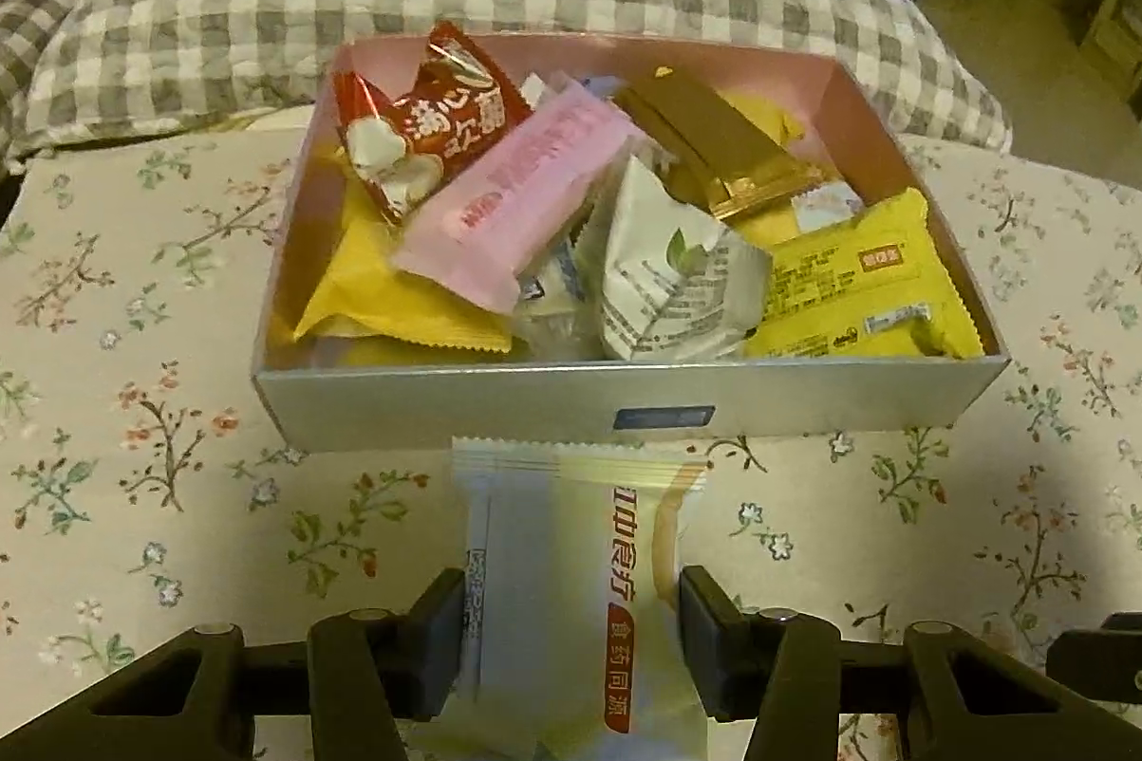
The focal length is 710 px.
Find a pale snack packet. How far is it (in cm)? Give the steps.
Position in the image: (684, 287)
Edges: (586, 228), (741, 341)
Size in the image = √((741 − 586)² + (341 − 228)²) = 192 px
True size ≈ 5.9 cm
Depth = focal length × true size / size in the image = 710 × 5.9 / 192 = 21.8 cm
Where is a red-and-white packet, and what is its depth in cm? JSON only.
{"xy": [405, 145], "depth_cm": 19.7}
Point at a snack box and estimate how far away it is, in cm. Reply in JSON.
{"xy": [327, 402], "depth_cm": 20.6}
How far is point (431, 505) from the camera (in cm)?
22.5
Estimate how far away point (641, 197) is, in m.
0.205
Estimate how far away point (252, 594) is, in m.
0.202
